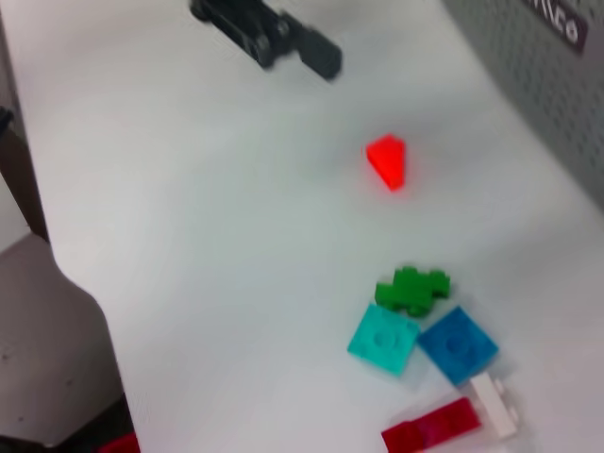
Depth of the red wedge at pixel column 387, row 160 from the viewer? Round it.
It's 0.36 meters away.
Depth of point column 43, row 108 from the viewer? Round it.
It's 0.47 meters away.
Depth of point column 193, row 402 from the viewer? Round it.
It's 0.34 meters away.
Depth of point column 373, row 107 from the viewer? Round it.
It's 0.41 meters away.
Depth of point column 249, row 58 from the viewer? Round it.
It's 0.45 meters away.
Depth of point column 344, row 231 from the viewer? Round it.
It's 0.37 meters away.
